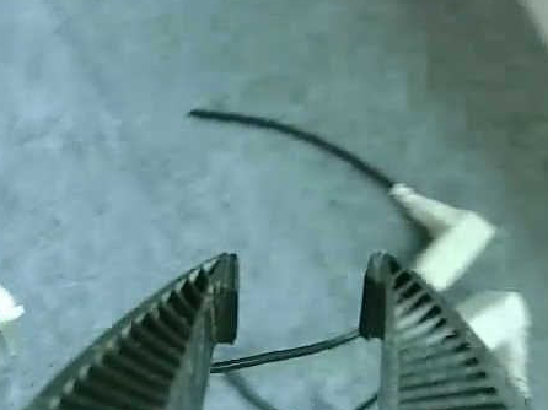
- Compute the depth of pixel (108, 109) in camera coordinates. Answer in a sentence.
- The depth of pixel (108, 109) is 29.7 centimetres.
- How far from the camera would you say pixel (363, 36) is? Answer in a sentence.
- As far as I can tell, pixel (363, 36) is 34.6 centimetres from the camera.
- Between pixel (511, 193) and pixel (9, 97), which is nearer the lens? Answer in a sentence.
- Out of pixel (9, 97) and pixel (511, 193), closest to the camera is pixel (9, 97).
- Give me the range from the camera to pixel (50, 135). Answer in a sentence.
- The estimated depth of pixel (50, 135) from the camera is 28.7 centimetres.
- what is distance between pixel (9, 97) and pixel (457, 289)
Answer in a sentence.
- The distance of pixel (9, 97) from pixel (457, 289) is about 26.7 centimetres.
